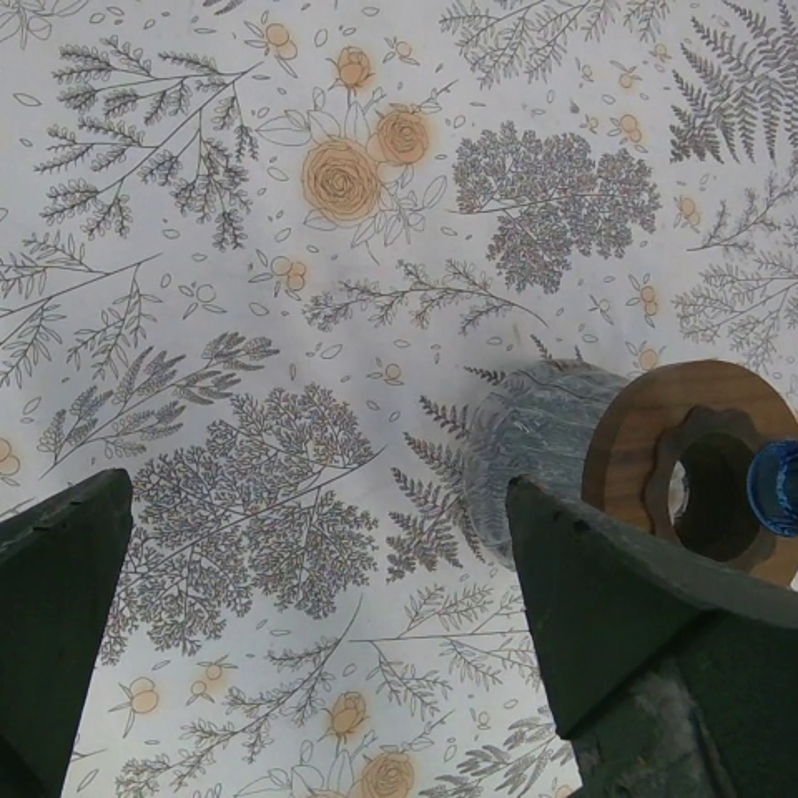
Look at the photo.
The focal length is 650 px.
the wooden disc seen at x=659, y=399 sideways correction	Right by 11.9 cm
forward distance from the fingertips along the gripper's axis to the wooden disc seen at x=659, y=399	6.7 cm
